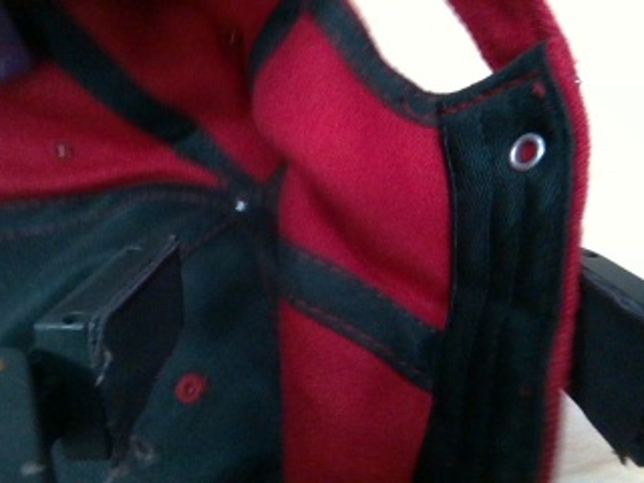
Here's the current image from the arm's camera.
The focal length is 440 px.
the depth at point (19,260)? -> About 10.8 centimetres.
the camera and point (490,377) more than 6 centimetres apart? Yes or no? -> Yes.
What's the camera's distance to point (339,238)? -> About 8.9 centimetres.
Distance of point (252,212) relative to point (490,377)? -> About 7.6 centimetres.
Does point (151,196) lie beyond 20 centimetres of the camera? Yes or no? -> No.
